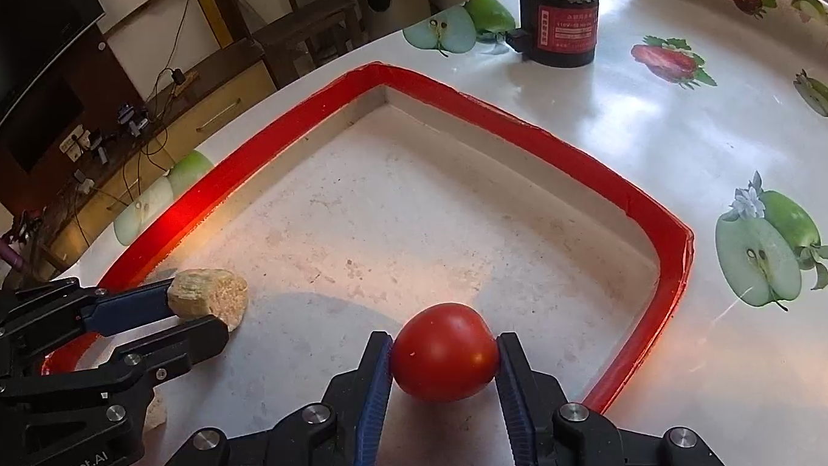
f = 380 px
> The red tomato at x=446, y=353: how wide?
1.3 inches wide.
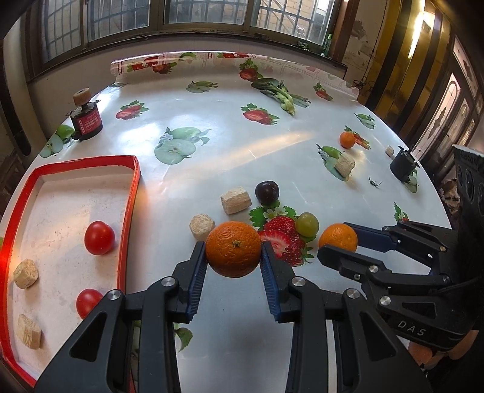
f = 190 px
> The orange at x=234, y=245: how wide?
1.3 inches wide.
